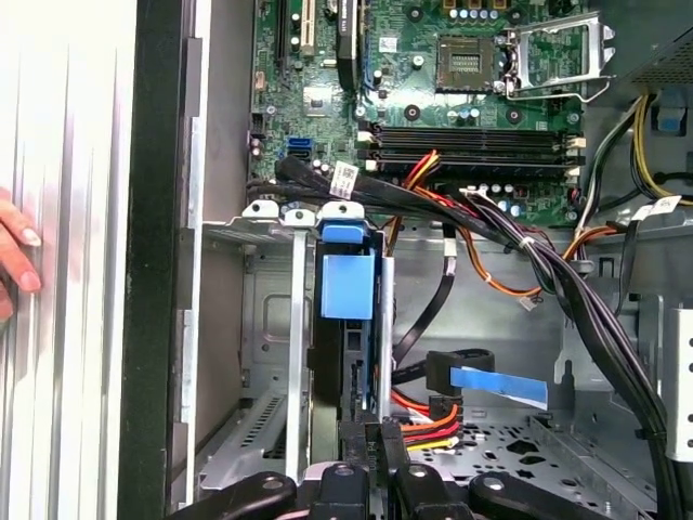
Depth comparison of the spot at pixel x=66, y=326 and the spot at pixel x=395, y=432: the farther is the spot at pixel x=66, y=326.
